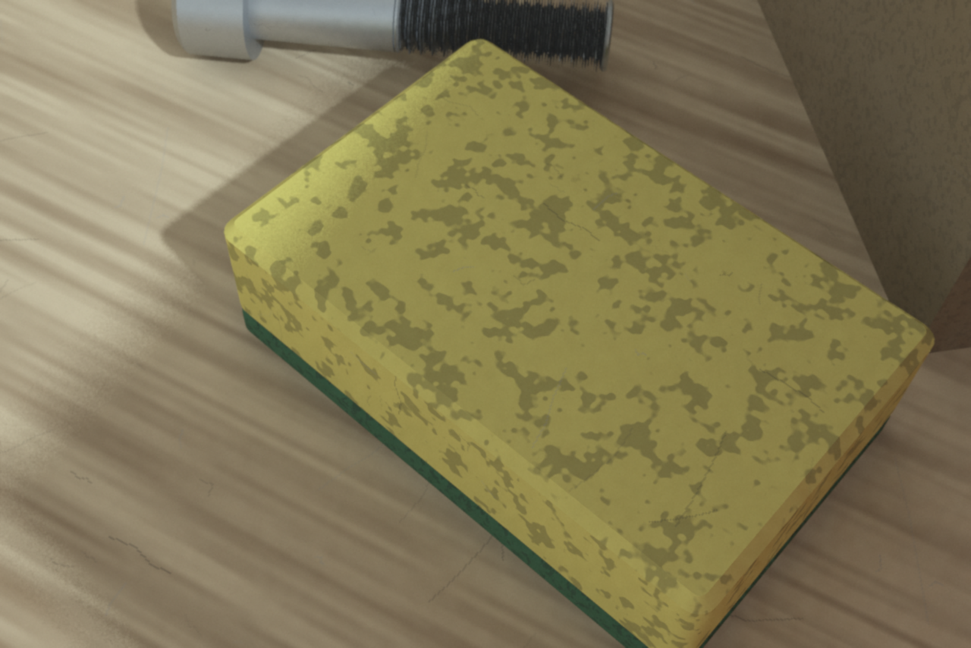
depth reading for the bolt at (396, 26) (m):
0.26
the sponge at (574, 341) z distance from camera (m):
0.20
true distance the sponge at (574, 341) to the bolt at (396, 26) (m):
0.10
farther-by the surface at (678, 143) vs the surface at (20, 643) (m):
0.07
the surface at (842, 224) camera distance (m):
0.26
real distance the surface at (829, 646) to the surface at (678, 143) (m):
0.11
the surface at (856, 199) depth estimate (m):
0.26
